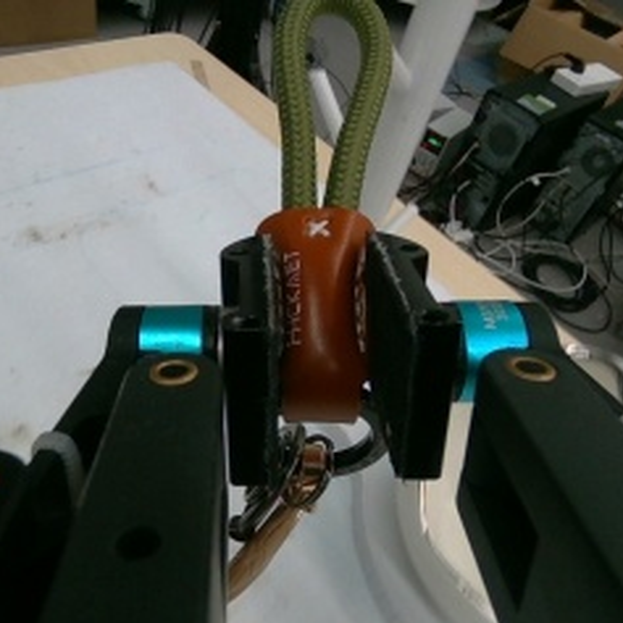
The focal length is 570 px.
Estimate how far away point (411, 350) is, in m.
0.08
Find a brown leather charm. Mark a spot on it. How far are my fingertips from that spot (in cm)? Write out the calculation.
Where the fingertips would meet: pixel (317, 348), depth ≈ 11.2 cm
Brown leather charm: pixel (316, 235), depth ≈ 11.1 cm
Forward = object depth - fingertip depth = 11.1 - 11.2 = -0.1 cm
Right of the fingertips ≈ 0.0 cm
Down from the fingertips ≈ -2.2 cm
Total distance = √(forward² + right² + down²) = √((-0.1)² + 0.0² + (-2.2)²) = 2.2 cm
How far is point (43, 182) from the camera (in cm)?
41.7
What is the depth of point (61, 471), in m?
0.07
